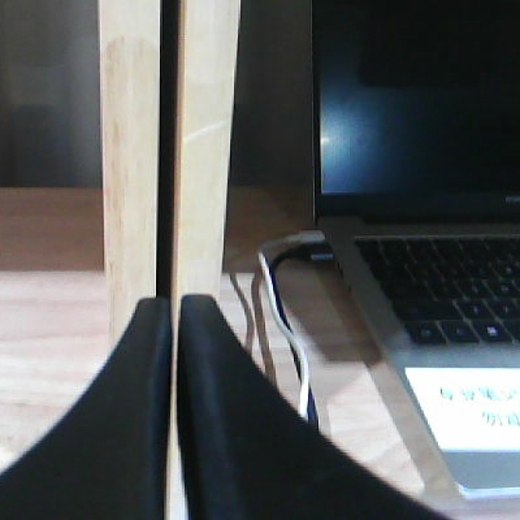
the laptop seen at (462,156) lateral side:
Right.
the laptop seen at (462,156) camera distance:
47.6 centimetres.
